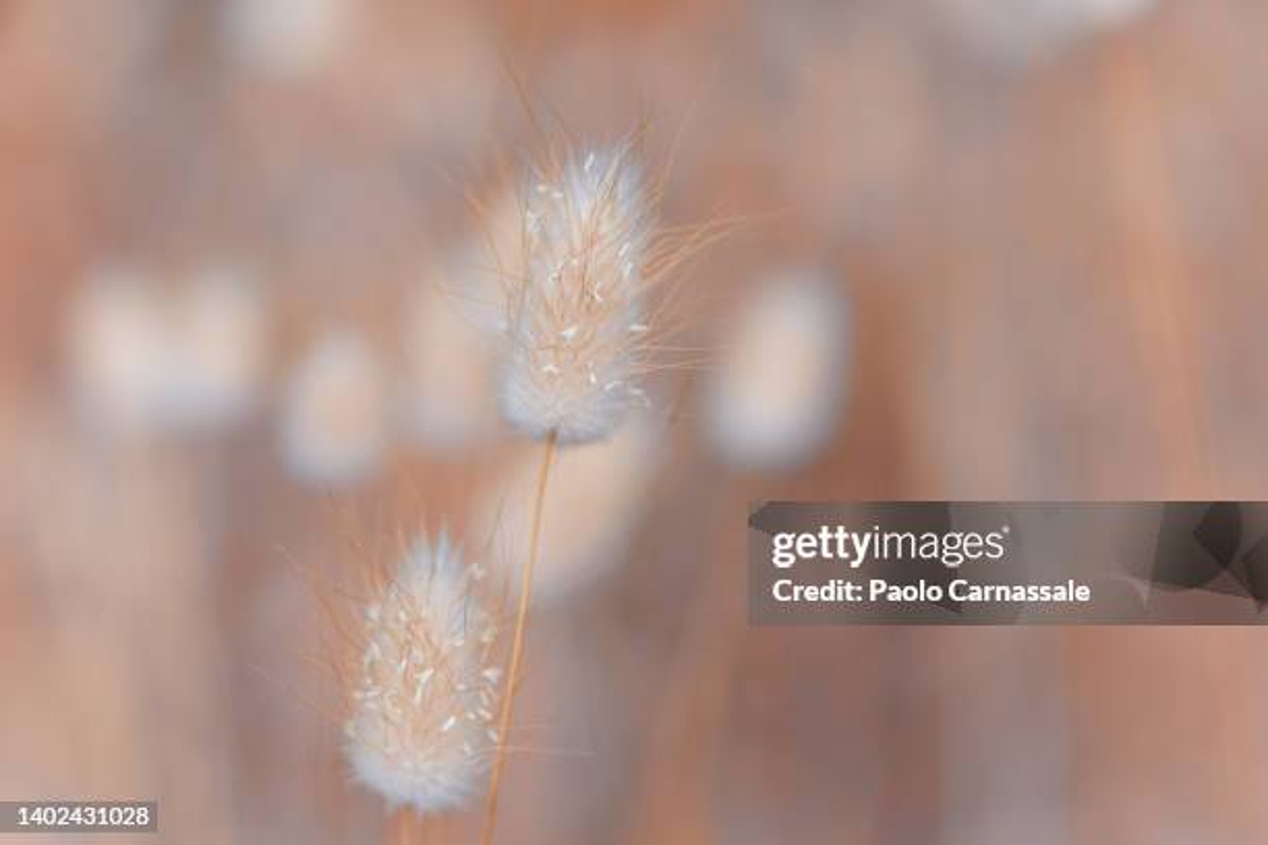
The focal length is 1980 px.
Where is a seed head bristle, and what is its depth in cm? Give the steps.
Position in the image: (579, 299)
Opposite edges: (560, 442), (597, 150)
Apparent span = √((597 - 560)² + (442 - 150)²) = 294 px
Physical span ≈ 2.7 cm
Depth = focal length · physical span / apparent span = 1980 · 2.7 / 294 = 18.2 cm
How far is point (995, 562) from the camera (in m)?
0.187
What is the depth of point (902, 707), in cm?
18.7
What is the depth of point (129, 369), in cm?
19.1
